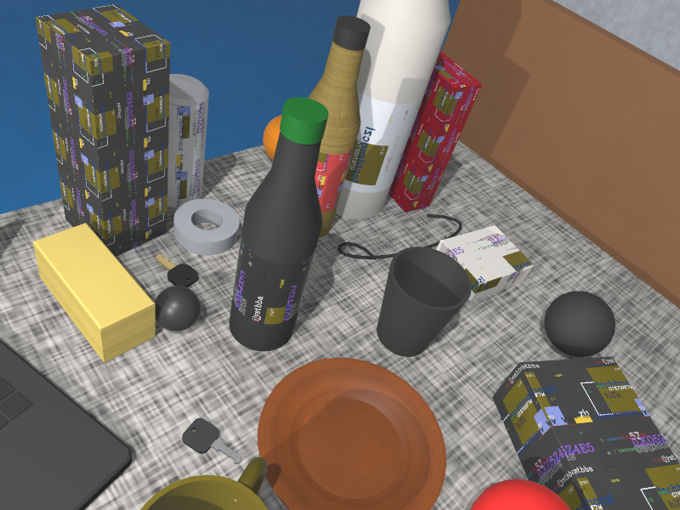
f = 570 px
* **distance from the can located at [186, 138] to the key located at [178, 272]:** 12.9 cm
* **distance between the cup located at [427, 286] and the spot at [251, 42]:** 241.8 cm
* **camera range to the key located at [178, 272]:** 54.8 cm
* **the cup located at [427, 286] camera distance:** 55.0 cm
* **the can located at [186, 138] depth:** 55.1 cm
